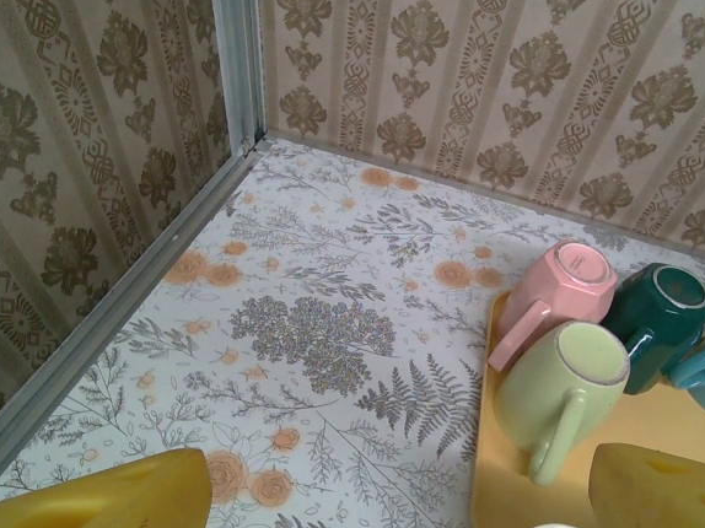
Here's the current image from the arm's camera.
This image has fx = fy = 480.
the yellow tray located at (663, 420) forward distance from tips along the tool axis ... 27.7 cm
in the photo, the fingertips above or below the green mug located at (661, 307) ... Below
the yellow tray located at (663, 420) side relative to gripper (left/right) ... Right
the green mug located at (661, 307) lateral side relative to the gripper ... Right
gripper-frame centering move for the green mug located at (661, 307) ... 21.6 cm right; 10.7 cm down
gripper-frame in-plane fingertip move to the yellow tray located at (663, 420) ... 25.1 cm right; 22.8 cm down
